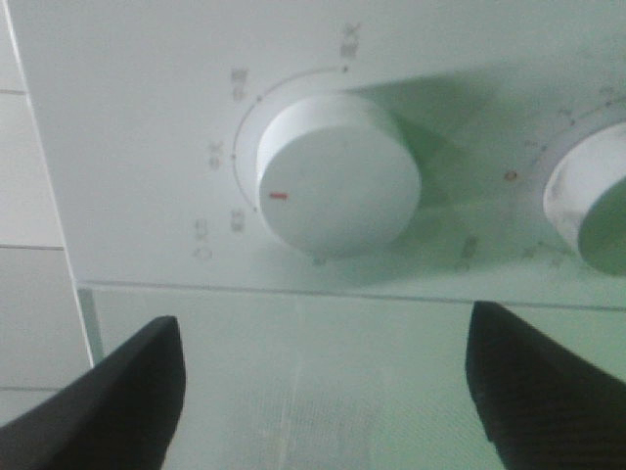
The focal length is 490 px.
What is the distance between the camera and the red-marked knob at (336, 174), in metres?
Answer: 0.11 metres
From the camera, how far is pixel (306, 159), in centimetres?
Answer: 10 centimetres
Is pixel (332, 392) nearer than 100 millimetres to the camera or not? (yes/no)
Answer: No
